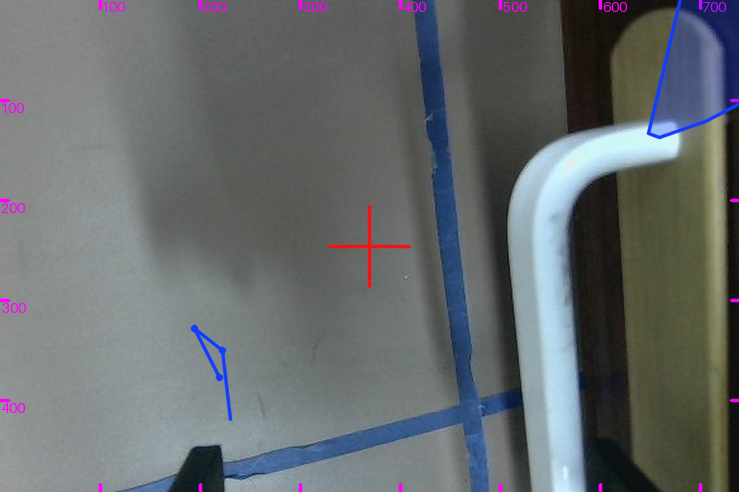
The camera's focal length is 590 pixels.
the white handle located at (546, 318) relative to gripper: 4.0 cm to the right; 3.7 cm up; 0.5 cm forward
